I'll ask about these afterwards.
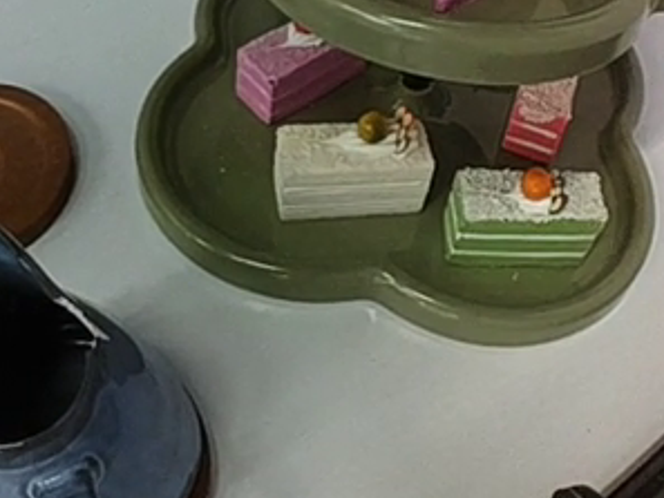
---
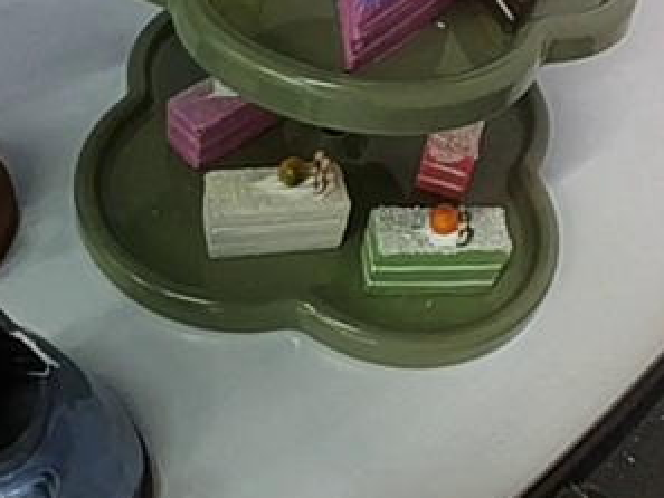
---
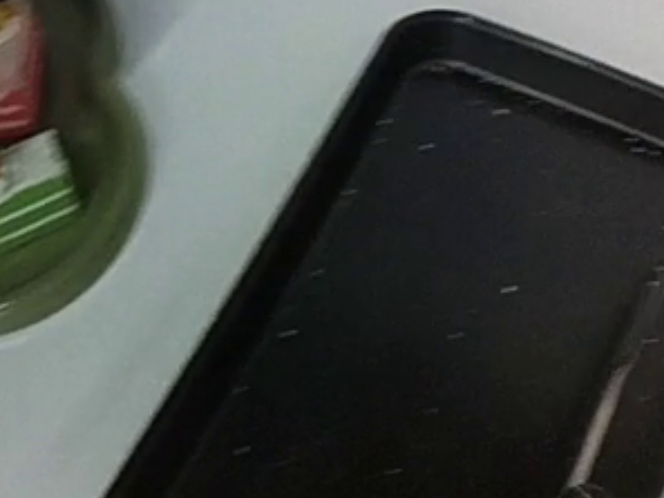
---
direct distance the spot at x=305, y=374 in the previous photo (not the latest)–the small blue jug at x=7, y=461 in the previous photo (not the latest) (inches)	6.2
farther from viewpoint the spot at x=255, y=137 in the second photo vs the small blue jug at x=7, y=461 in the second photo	spot at x=255, y=137 in the second photo
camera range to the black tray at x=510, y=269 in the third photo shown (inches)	13.2
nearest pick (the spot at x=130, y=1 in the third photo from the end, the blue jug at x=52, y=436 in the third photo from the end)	blue jug at x=52, y=436 in the third photo from the end
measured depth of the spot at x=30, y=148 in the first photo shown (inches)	13.5
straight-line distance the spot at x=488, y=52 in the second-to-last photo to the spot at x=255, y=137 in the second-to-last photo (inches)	7.0
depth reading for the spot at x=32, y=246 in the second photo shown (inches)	14.1
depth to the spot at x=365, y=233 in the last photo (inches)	13.4
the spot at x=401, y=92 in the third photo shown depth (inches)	15.0
